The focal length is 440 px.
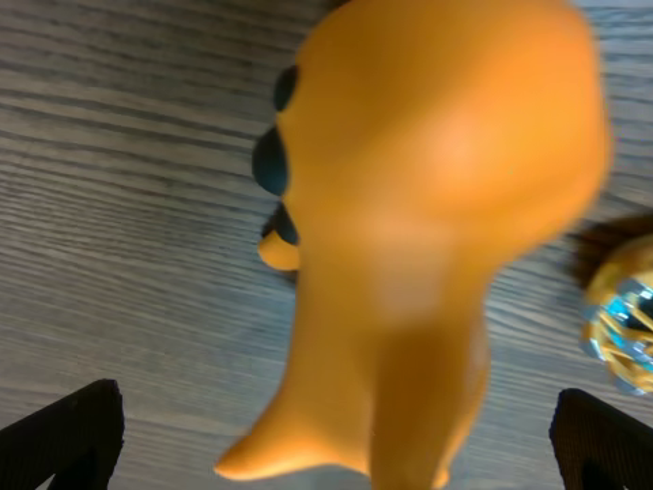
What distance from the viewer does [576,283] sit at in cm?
14.9

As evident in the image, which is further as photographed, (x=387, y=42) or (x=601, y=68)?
(x=601, y=68)

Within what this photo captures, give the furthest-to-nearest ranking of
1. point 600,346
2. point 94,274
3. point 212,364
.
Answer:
point 212,364 > point 94,274 > point 600,346

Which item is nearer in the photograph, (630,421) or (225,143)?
(630,421)

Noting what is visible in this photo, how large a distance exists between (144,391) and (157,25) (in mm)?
172

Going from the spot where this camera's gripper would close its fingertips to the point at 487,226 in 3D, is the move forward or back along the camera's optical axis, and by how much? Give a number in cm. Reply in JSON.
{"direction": "back", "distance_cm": 2.1}

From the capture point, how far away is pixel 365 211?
0.244 ft

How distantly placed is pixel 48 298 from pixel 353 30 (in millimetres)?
184

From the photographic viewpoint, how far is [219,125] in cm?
13.7

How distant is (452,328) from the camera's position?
0.290 feet

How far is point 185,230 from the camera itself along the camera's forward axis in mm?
162

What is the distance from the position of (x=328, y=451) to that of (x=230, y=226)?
0.081 m

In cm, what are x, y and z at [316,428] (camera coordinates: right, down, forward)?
(-0.3, 5.1, 12.3)

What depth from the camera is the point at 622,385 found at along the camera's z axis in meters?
0.136

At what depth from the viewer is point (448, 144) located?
0.220 ft

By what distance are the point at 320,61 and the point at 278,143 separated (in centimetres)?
1.6

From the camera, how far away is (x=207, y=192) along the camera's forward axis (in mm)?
151

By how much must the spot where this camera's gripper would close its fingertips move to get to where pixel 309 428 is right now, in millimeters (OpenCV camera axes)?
(-7, 18, 30)

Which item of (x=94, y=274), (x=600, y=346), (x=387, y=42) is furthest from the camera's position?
(x=94, y=274)

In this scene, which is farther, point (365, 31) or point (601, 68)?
point (601, 68)

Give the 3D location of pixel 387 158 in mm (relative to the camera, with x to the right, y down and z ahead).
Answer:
(10, -14, 69)

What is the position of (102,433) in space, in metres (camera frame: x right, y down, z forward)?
(-0.044, 0.038, 0.089)

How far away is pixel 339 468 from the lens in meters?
0.234

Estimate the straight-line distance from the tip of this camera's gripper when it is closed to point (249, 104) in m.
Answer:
0.088

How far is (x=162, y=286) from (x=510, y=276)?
0.437 feet

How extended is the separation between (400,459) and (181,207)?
0.110 m

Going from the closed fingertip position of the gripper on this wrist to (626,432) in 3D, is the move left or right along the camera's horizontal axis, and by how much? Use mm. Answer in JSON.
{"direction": "right", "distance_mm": 48}
